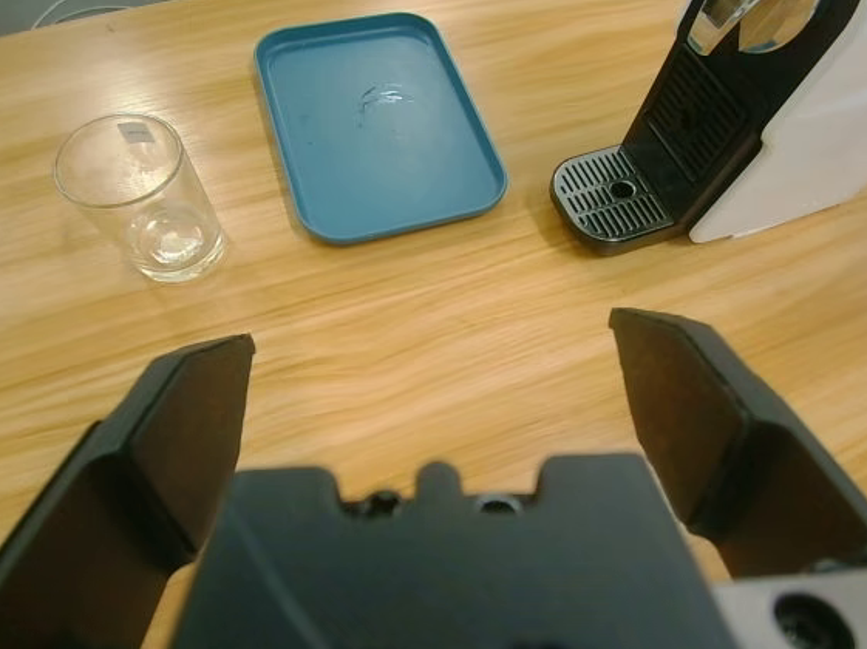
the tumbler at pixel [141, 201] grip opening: 6.8 centimeters
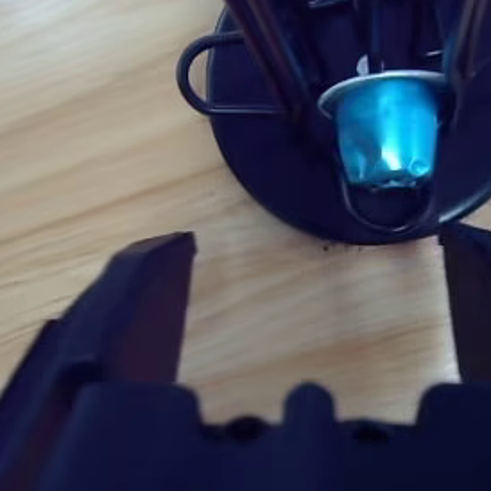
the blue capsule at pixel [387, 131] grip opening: 2.8 centimeters
